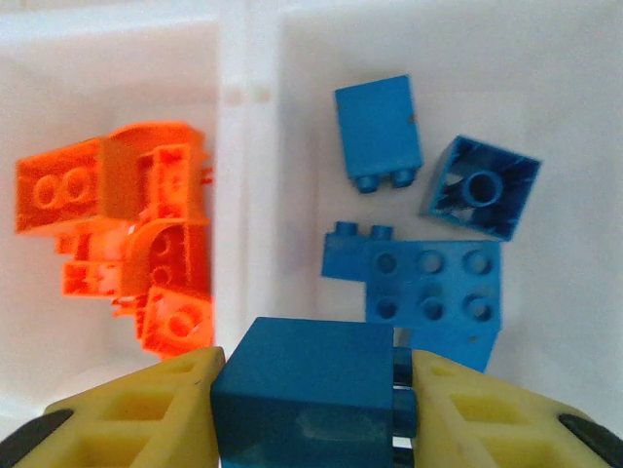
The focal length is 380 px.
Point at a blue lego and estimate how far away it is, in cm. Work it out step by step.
Pixel: (375, 111)
Edges: (371, 82), (386, 175)
Span in pixels = sqrt((386 - 371)^2 + (175 - 82)^2) = 94 px
True span ≈ 3.9 cm
Depth = focal length * true span / span in pixels = 380 * 3.9 / 94 = 15.8 cm
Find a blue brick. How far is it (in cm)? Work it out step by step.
Pixel: (304, 397)
Edges: (211, 392), (413, 392)
Span in pixels = 413 - 211 = 202 px
True span ≈ 4.1 cm
Depth = focal length * true span / span in pixels = 380 * 4.1 / 202 = 7.7 cm
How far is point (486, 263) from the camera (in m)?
0.14
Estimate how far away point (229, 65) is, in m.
0.12
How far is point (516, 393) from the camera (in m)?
0.07
